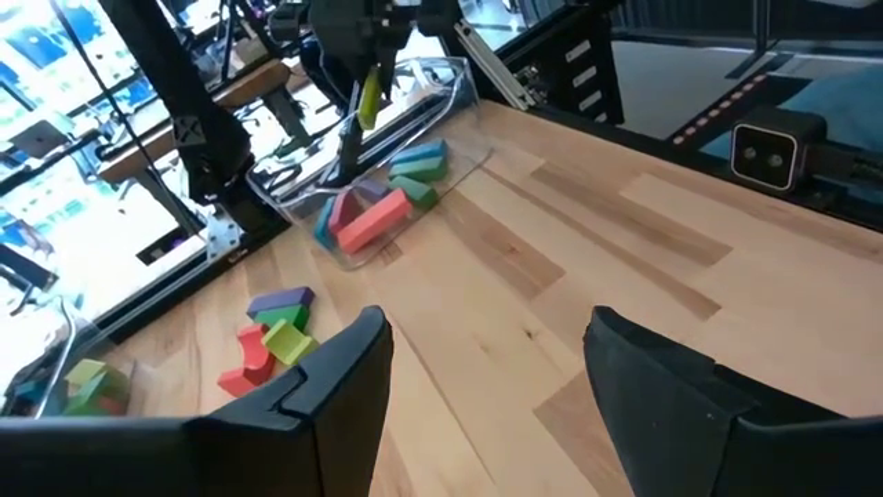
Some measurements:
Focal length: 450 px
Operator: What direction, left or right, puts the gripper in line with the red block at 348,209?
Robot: left
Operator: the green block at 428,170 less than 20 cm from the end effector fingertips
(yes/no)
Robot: no
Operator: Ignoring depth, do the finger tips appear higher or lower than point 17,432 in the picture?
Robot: higher
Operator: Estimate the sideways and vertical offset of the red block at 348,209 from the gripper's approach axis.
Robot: left 4.9 in, then down 2.9 in
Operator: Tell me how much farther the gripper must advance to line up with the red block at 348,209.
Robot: 16.2 in
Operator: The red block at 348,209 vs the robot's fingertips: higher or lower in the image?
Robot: higher
